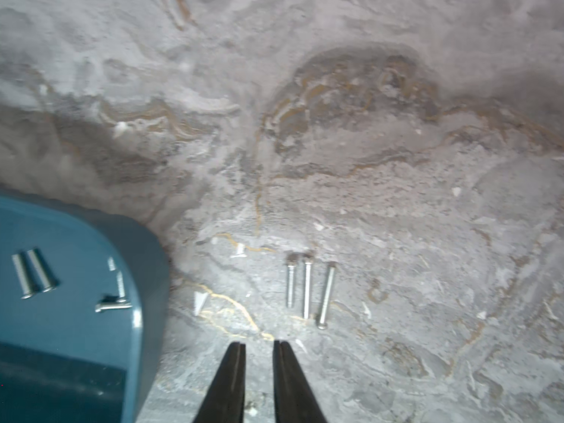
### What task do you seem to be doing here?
It looks like I am moving small metal screws between the surface and the blue container.

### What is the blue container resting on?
A grey marble-patterned surface

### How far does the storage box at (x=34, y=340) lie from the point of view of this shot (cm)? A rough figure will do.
19 cm.

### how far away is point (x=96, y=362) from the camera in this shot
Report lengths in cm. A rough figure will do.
19 cm.

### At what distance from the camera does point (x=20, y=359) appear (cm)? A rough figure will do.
19 cm.

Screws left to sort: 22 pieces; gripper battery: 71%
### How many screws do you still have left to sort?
There are 22 pieces left to sort.

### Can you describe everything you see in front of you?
A grey, marble-patterned surface with brownish veins fills most of the view. Three thin metal screws lie close together near the middle, and a blue container on the left holds several more metal pieces. Two dark gripper fingers reach in from the bottom edge.

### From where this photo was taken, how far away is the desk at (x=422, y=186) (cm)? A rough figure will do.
18 cm.

